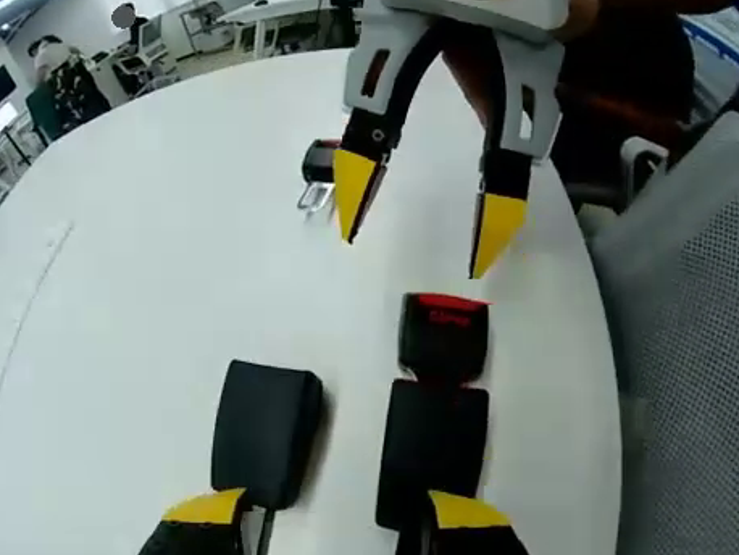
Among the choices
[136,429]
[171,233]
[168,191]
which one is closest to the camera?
[136,429]

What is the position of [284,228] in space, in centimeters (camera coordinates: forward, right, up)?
(26.2, -6.6, 4.0)

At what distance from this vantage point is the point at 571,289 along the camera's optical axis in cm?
21.9

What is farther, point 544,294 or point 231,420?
point 544,294

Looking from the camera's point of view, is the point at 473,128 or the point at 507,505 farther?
the point at 473,128

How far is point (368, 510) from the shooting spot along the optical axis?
0.150 meters

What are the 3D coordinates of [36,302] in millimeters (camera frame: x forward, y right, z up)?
(249, -375, -11)

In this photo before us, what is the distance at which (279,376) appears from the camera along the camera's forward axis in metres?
0.164

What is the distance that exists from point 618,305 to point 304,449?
254 mm

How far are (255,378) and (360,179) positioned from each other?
0.114 metres

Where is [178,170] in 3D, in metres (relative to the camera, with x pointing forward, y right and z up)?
(0.333, -0.212, 0.130)

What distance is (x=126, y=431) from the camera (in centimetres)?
17.4

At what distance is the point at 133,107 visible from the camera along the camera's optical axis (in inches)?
20.33

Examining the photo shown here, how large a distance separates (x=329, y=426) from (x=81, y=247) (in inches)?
13.57

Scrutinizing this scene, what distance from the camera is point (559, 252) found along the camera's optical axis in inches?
9.34

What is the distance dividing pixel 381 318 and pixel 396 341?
0.018 m

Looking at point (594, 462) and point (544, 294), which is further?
point (544, 294)

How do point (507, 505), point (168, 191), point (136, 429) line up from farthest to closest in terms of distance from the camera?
point (168, 191)
point (136, 429)
point (507, 505)

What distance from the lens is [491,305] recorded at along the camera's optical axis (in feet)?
0.705

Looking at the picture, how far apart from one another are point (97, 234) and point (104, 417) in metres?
0.220

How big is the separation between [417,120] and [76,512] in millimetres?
480

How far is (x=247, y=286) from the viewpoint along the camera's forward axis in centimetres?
23.4

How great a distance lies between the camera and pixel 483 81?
157 millimetres
